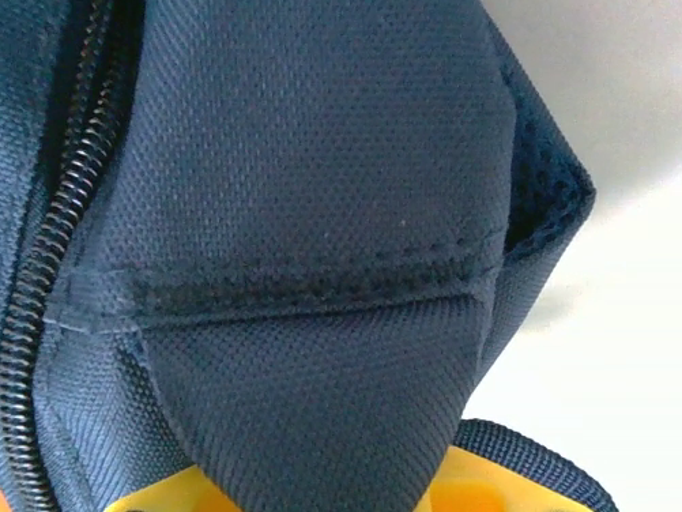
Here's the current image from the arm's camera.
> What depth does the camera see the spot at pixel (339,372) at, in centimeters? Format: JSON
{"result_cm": 6.0}
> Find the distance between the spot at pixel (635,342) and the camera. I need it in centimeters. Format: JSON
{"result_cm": 15.2}
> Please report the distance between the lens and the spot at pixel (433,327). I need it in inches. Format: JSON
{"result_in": 2.5}
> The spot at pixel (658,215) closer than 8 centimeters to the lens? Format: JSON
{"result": false}
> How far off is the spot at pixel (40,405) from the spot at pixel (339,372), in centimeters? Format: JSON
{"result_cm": 5.2}
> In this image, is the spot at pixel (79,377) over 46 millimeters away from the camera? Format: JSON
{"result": true}
